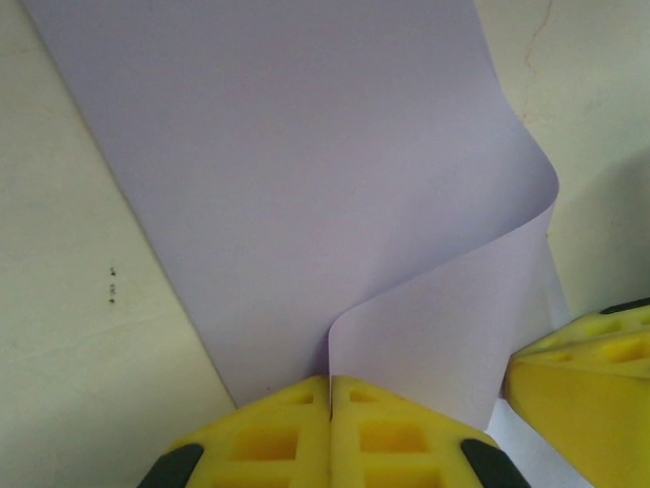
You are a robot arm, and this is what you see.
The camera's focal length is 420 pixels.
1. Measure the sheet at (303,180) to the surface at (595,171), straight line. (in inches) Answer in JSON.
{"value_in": 4.0}
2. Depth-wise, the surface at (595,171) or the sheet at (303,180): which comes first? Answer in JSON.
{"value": "sheet at (303,180)"}
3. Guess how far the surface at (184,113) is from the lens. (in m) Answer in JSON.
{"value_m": 0.081}
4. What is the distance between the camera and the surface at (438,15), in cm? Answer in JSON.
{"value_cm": 10.6}
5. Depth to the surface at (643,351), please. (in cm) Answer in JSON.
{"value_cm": 10.0}
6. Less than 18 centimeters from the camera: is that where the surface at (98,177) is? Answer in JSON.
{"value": true}
